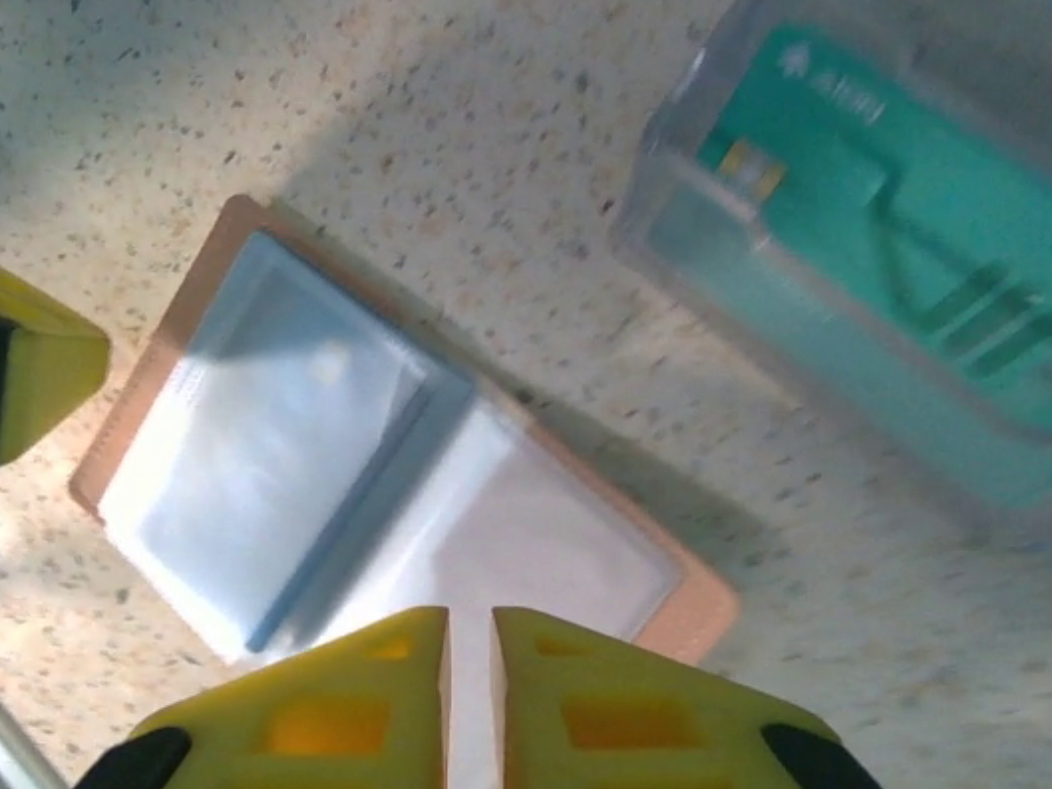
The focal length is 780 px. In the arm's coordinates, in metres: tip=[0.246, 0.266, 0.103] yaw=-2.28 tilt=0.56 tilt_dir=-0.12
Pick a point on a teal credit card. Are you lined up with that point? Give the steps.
Teal credit card: pixel (874, 211)
Spot straight below the gripper: (590, 517)
Offset right in the picture ≈ 0.052 m
Offset up in the picture ≈ 0.059 m
Picture right, in the arm's axes = (cos(yaw), sin(yaw)) = (cos(-2.28), sin(-2.28)) = (-0.651, -0.759)
Picture up, in the arm's axes = (-sin(yaw), cos(yaw)) = (0.759, -0.651)
Move = offset right · picture right + offset up · picture up = 0.052 · (-0.651, -0.759) + 0.059 · (0.759, -0.651) = (0.011, -0.078) m
Goal = tip + move = (0.246, 0.266) + (0.011, -0.078) = (0.257, 0.188) m
Length of the move = √(0.011² + (-0.078)²) = 0.079 m
Lined up (within 0.02 m)? 0.079 ≥ 0.02, so no
